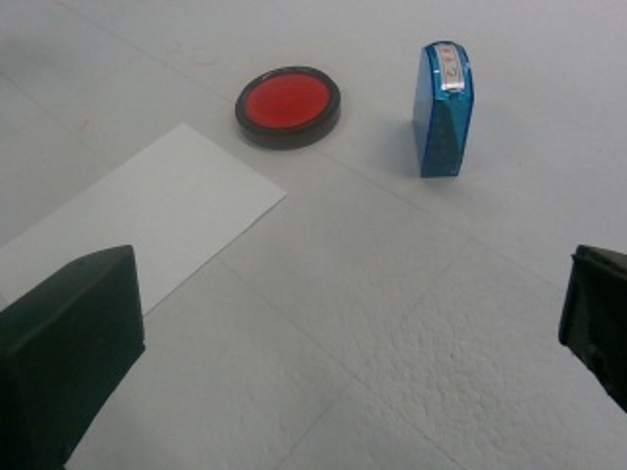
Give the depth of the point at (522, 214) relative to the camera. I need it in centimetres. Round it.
22 cm
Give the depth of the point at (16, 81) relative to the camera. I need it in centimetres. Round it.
35 cm
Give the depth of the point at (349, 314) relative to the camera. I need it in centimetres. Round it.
20 cm
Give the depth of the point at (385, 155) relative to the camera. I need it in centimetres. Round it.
26 cm
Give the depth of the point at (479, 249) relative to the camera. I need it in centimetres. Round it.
21 cm
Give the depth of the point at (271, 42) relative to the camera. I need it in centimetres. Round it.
34 cm
